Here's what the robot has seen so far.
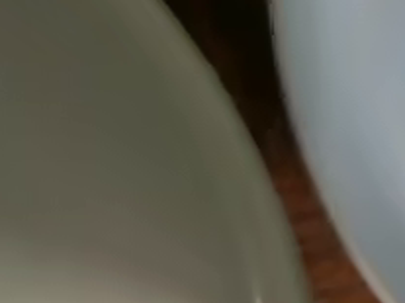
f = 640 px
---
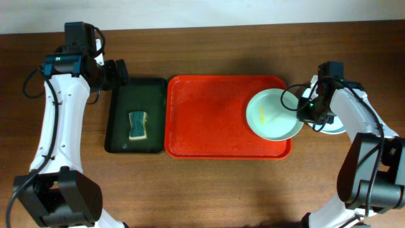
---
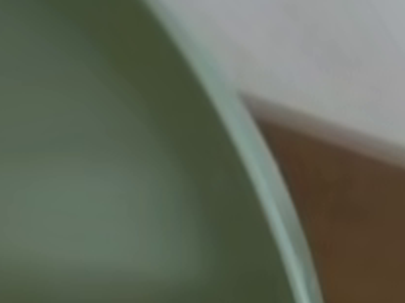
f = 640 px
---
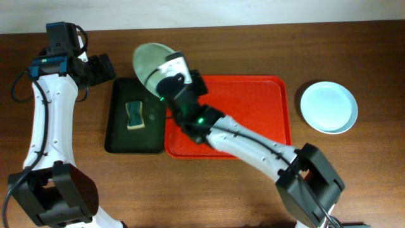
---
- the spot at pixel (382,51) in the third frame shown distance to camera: 0.406 m
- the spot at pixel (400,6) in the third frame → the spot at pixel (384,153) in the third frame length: 0.108 m
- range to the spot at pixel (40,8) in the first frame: 0.110 m
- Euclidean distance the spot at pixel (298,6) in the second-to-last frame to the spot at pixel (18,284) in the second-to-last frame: 0.313 m
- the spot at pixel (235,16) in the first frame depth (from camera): 0.119 m
